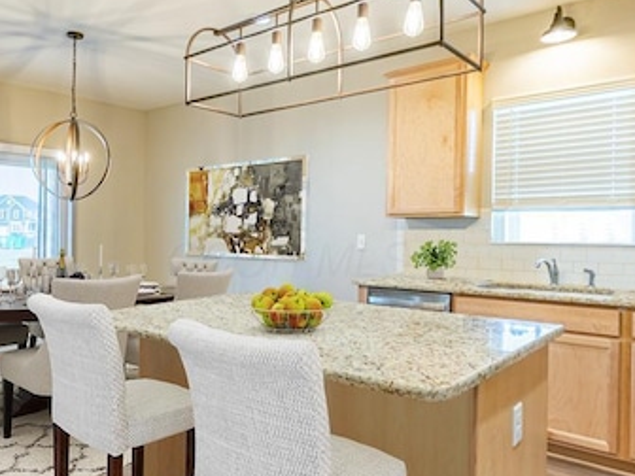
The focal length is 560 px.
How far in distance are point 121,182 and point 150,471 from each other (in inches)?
178

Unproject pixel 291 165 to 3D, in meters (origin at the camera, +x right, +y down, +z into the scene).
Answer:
(-0.24, -0.63, 4.95)

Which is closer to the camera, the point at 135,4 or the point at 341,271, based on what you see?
the point at 135,4

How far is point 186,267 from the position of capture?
4.91m

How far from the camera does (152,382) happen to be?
2.05m

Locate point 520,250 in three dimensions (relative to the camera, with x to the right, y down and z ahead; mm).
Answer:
(1318, 87, 3750)

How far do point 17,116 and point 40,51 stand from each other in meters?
1.20

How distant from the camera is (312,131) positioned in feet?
15.9

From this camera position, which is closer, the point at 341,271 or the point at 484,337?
the point at 484,337

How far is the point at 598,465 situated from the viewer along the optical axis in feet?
9.84

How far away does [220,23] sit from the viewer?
3894 millimetres

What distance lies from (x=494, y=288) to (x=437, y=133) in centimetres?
112

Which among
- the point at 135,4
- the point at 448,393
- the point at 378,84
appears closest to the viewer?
the point at 448,393

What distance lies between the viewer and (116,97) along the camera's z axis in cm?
584

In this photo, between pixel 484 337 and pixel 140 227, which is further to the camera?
pixel 140 227

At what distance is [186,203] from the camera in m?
5.93

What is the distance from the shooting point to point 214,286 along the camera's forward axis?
3.92 meters

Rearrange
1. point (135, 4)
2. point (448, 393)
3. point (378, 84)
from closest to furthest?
point (448, 393) < point (135, 4) < point (378, 84)

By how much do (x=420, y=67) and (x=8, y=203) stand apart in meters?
4.07

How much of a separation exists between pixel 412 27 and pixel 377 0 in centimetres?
182

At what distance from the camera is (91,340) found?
5.06 ft

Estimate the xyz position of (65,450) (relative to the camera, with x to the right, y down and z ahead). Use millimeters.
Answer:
(-840, 707, 1793)

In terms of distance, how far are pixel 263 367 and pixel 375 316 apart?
118 cm
